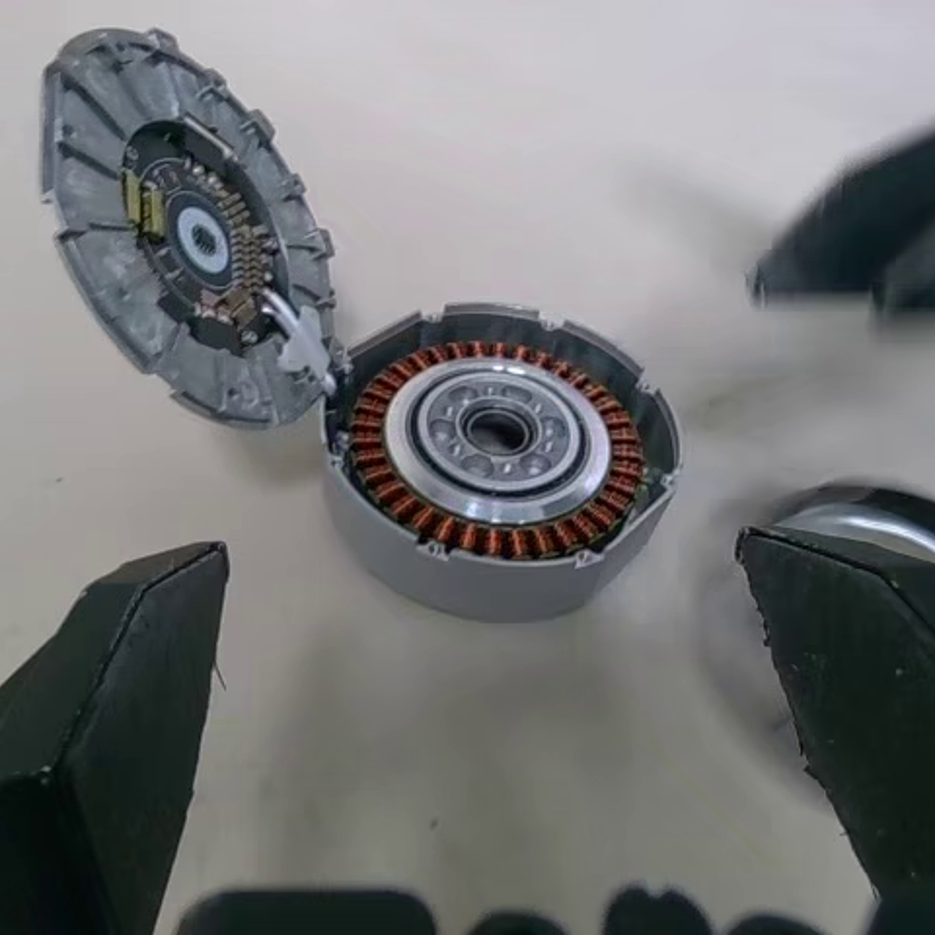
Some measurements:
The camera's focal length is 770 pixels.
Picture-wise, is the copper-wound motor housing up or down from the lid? down
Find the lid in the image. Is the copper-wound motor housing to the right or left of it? right
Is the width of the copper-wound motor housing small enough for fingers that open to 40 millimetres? No.
